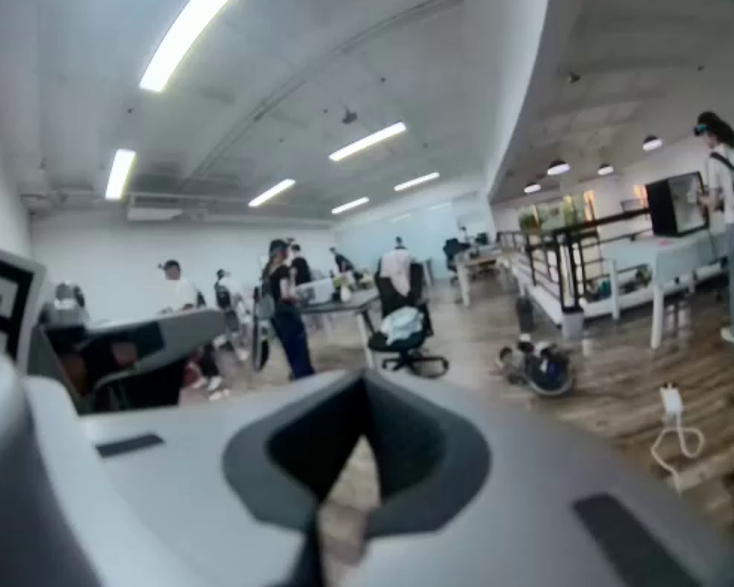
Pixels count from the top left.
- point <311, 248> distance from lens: 6.0m
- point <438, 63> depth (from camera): 2.1m
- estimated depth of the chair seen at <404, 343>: 1.8m
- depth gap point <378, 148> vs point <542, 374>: 3.2m
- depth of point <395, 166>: 5.6m
